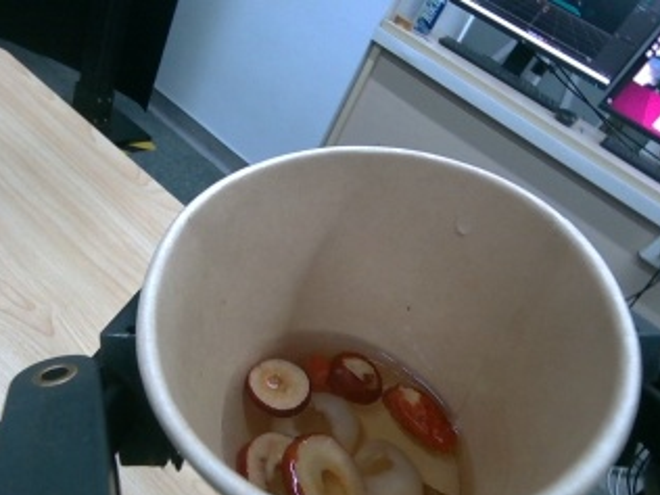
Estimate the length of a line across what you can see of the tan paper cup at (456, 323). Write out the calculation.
Physical span ≈ 7.4 cm
Edge pixels: (138, 323), (629, 323)
Span in pixels = 629 − 138 = 491 px
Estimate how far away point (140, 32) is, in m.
1.414
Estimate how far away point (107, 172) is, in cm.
45.7
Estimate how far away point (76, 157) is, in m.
0.452
